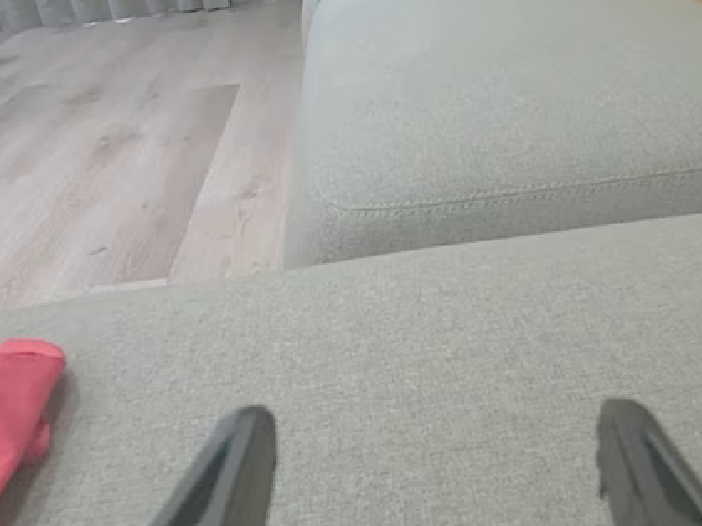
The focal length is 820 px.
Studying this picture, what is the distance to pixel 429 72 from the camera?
85.2 centimetres

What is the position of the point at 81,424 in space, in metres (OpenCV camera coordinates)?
(-0.117, 0.071, 0.363)

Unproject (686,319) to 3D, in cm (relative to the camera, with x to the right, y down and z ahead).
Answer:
(15.0, 2.5, 35.4)

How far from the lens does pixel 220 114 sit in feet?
7.255

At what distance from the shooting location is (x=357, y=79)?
0.919 metres

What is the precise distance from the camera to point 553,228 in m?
0.646

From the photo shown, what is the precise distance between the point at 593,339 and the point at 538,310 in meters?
0.039

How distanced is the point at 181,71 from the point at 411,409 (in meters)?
2.547

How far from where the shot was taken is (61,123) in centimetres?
231.9

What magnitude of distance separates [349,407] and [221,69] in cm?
249.8

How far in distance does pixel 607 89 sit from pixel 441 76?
172mm

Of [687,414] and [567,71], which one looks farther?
[567,71]

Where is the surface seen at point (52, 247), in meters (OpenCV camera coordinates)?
(-0.536, -0.025, 1.553)

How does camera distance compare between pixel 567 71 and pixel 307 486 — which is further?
pixel 567 71

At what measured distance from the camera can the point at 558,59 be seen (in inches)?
32.26

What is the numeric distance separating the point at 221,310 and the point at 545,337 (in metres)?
0.180

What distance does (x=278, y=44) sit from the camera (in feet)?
9.688

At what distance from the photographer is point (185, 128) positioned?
215.9 cm

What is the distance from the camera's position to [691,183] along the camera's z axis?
63.5 centimetres

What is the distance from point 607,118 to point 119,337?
45.2 cm
